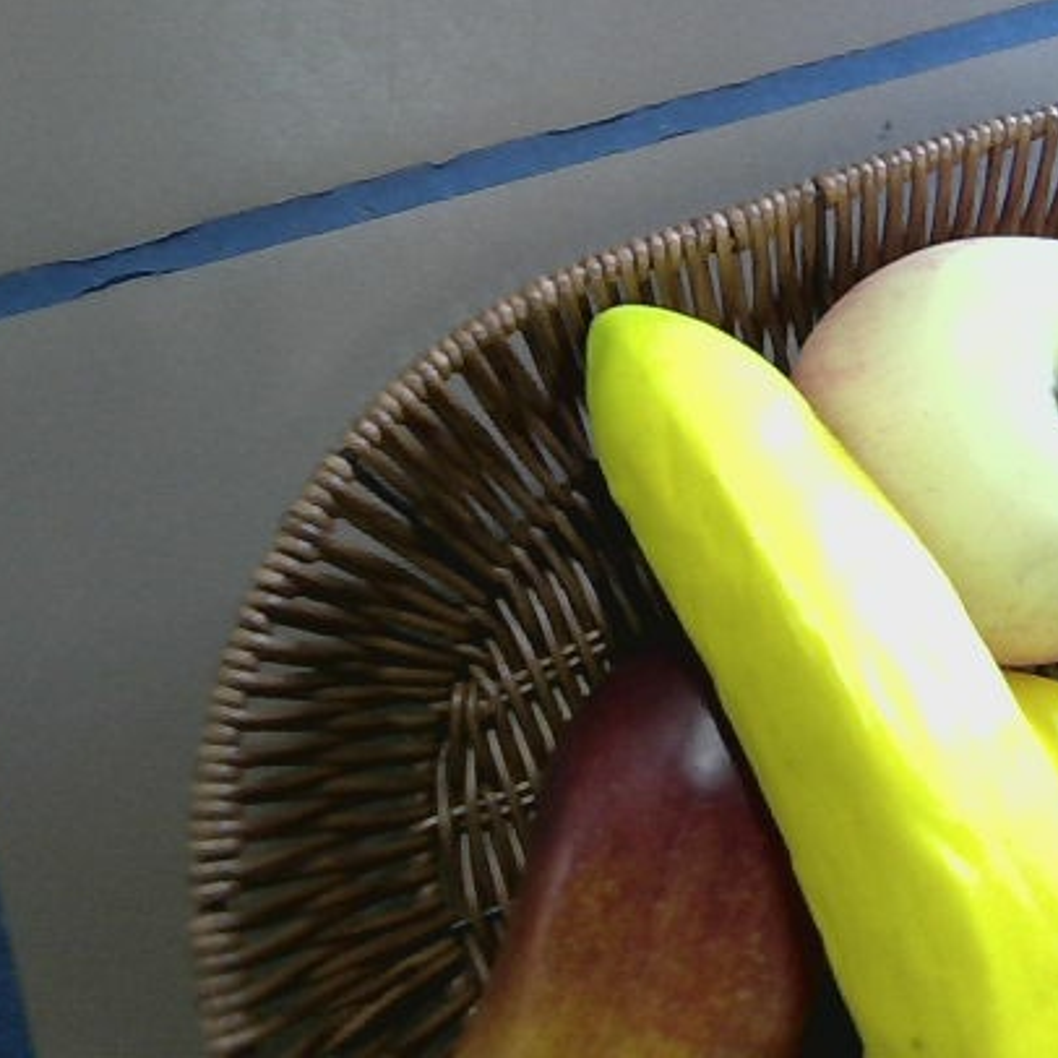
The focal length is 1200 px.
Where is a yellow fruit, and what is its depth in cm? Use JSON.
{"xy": [939, 837], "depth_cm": 16.5}
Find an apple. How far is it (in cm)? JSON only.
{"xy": [1015, 381], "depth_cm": 20.6}
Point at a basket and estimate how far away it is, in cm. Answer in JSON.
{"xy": [452, 582], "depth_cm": 25.0}
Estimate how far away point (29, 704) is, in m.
0.251
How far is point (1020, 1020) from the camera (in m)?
0.159
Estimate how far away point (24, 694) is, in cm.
25.1
